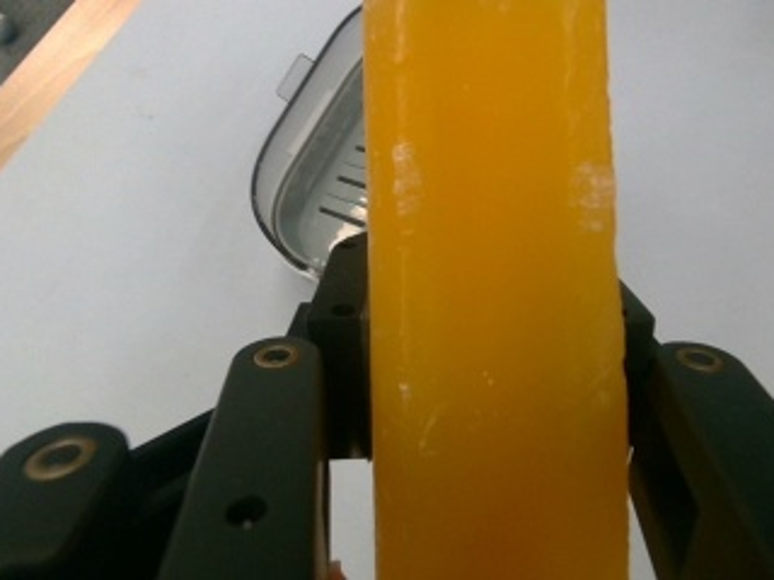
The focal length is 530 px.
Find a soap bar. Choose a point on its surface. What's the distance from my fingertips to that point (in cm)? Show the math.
Where the fingertips would meet: pixel (446, 267), depth ≈ 10.8 cm
Soap bar: pixel (497, 310), depth ≈ 7.2 cm
Ahead = object depth − fingertip depth = 7.2 − 10.8 = -3.6 cm
Right of the fingertips ≈ 0.5 cm
Down from the fingertips ≈ 0.7 cm
Distance = √(ahead² + right² + down²) = √((-3.6)² + 0.5² + 0.7²) = 3.7 cm
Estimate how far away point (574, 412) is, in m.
0.072
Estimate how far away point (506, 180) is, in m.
0.073
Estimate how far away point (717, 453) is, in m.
0.059
